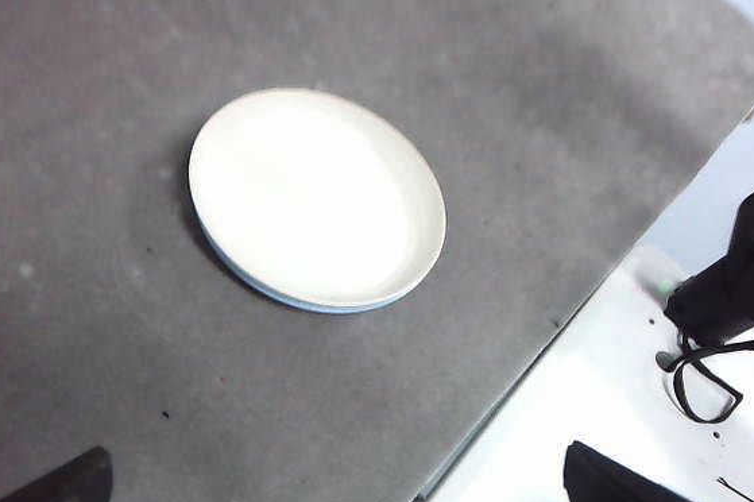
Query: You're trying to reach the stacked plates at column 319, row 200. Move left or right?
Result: left
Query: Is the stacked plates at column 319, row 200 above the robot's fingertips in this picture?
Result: yes
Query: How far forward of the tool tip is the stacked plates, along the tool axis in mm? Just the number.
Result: 397
